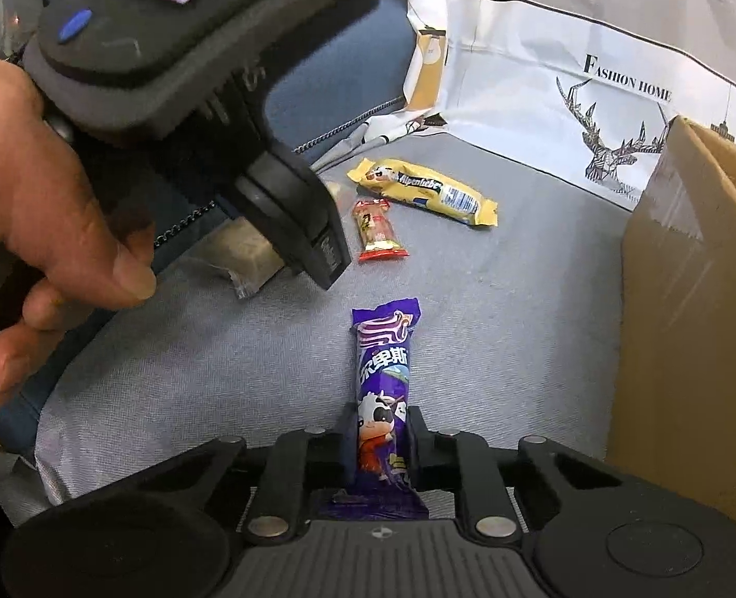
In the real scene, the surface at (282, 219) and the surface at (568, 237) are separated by 25.9 cm, point to point.
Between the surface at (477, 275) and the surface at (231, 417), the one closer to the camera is the surface at (231, 417).
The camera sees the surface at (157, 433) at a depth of 15.6 cm.
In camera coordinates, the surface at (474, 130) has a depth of 45.5 cm.
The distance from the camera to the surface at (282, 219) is 12.4 cm.
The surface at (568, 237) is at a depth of 29.2 cm.
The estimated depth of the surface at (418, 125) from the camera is 44.9 cm.
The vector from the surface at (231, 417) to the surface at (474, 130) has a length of 44.4 cm.
